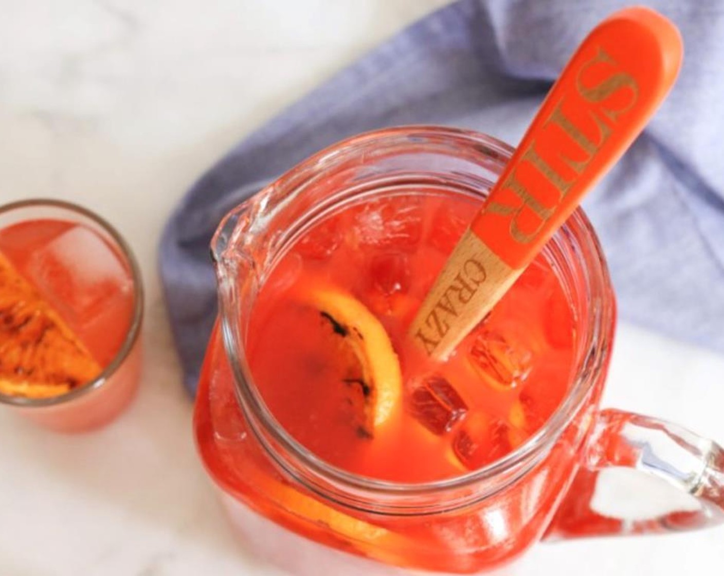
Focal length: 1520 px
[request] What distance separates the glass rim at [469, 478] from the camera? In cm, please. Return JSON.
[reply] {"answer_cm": 42.6}
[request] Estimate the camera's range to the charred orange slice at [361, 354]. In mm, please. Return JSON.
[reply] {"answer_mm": 461}
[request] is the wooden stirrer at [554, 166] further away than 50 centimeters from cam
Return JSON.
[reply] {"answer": false}
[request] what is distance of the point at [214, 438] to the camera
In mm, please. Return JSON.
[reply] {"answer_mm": 484}
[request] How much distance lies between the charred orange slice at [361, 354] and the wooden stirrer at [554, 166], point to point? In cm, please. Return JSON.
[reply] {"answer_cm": 11.2}
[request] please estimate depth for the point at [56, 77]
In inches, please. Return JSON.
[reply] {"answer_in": 25.0}
